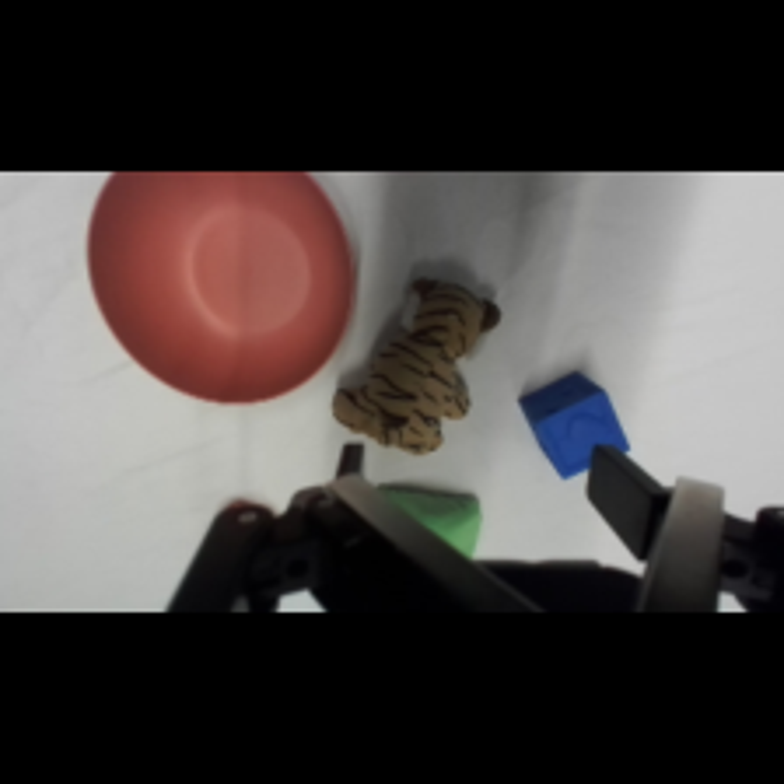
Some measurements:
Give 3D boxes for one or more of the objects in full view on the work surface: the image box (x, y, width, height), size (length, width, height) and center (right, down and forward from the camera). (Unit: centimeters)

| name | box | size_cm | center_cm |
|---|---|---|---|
| tiger plush toy | [332, 280, 168, 175] | [13.2, 9.2, 8.8] | [2.9, -1.2, 31.4] |
| blue cube | [522, 374, 108, 106] | [6.3, 5.9, 5.3] | [14.2, 2.3, 34.4] |
| red bowl | [91, 172, 263, 230] | [16.3, 15.6, 5.6] | [-11.3, -7.7, 31.0] |

